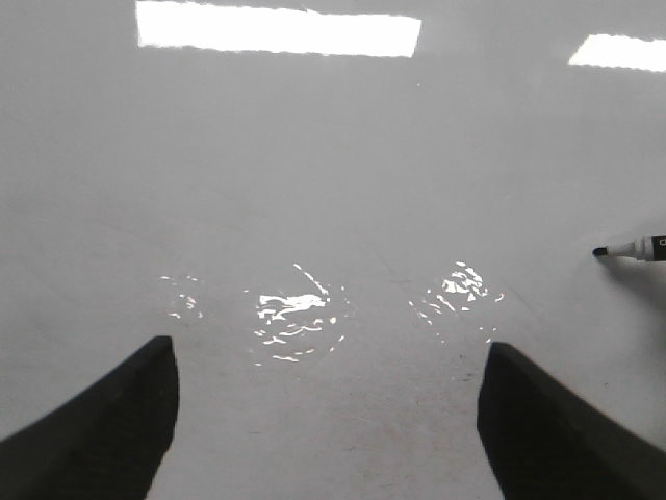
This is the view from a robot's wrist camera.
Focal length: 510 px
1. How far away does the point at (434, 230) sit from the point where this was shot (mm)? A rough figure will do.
272 millimeters.
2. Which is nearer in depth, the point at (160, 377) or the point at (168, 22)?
The point at (160, 377).
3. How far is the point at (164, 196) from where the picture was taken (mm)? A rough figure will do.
227 millimeters.
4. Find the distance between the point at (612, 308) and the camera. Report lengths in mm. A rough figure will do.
307 millimeters.
